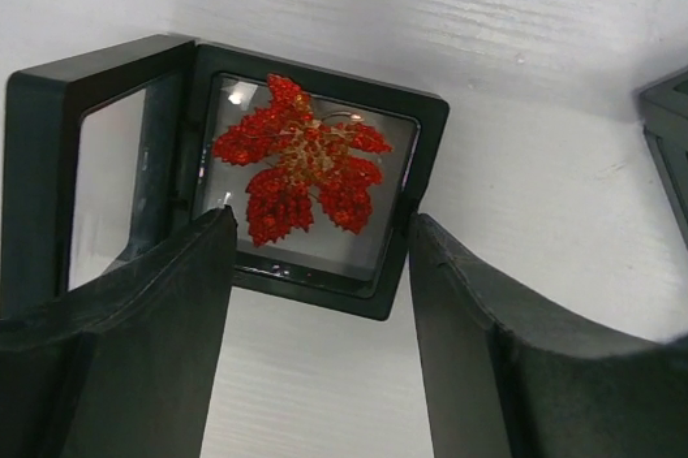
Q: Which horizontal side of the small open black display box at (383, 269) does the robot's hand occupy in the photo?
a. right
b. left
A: b. left
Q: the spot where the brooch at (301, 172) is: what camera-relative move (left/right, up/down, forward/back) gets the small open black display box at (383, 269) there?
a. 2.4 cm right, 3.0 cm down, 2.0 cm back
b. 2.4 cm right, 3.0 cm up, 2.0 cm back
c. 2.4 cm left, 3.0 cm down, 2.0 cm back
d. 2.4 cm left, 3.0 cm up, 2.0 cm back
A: d. 2.4 cm left, 3.0 cm up, 2.0 cm back
